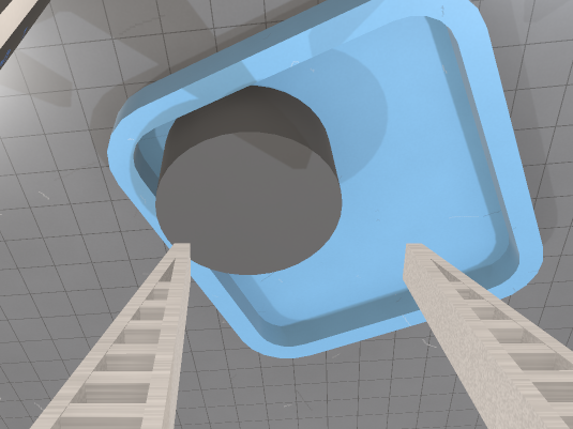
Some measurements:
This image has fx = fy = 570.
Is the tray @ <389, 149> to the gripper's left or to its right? right
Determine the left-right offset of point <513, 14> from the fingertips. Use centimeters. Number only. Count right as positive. 6.6
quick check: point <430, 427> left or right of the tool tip right
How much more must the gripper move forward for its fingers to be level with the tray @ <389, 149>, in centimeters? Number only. 6.5
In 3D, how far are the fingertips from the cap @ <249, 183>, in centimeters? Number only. 4.0
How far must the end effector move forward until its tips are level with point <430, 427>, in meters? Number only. 0.124
